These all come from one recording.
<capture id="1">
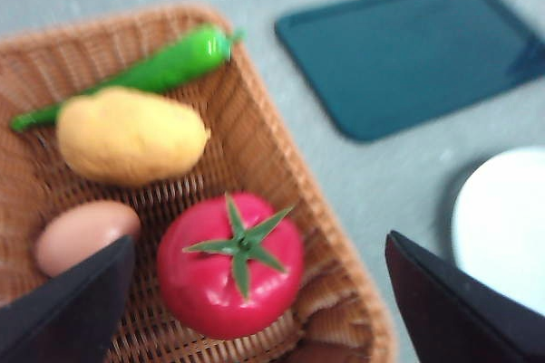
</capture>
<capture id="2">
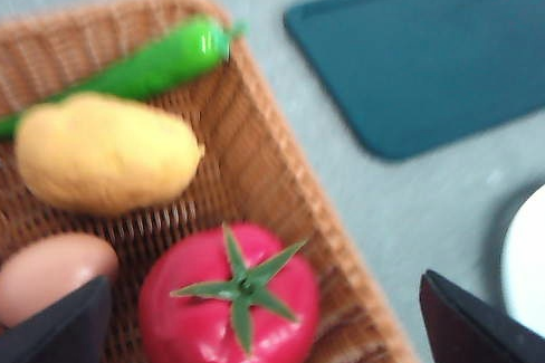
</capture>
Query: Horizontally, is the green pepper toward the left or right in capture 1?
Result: left
